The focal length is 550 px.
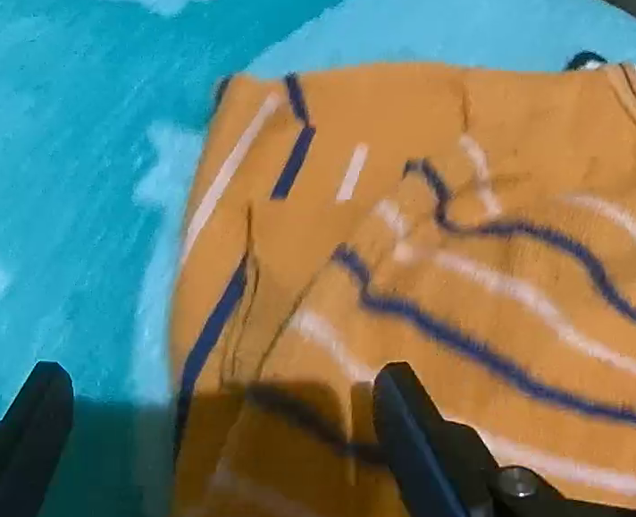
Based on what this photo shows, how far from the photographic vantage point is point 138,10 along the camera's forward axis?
0.227m

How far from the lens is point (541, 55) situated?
250mm

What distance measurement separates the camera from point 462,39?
0.246 meters

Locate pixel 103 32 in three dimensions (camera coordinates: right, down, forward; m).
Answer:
(-0.095, -0.102, 0.218)

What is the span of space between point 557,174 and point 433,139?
50 mm

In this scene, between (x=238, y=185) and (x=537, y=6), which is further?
(x=537, y=6)

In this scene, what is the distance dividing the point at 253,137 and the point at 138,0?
0.368 feet

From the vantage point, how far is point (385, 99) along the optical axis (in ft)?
0.678

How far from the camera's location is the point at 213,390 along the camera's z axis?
5.66 inches

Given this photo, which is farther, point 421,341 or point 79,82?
point 79,82

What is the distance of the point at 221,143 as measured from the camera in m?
0.179

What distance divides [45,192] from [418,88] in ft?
0.496

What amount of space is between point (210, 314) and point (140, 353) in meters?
0.030

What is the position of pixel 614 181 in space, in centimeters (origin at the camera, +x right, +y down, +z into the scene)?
(12.0, -2.8, 19.5)

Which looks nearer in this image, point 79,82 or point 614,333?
point 614,333

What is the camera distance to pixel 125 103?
0.204 m

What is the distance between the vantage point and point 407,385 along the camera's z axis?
10.9 centimetres
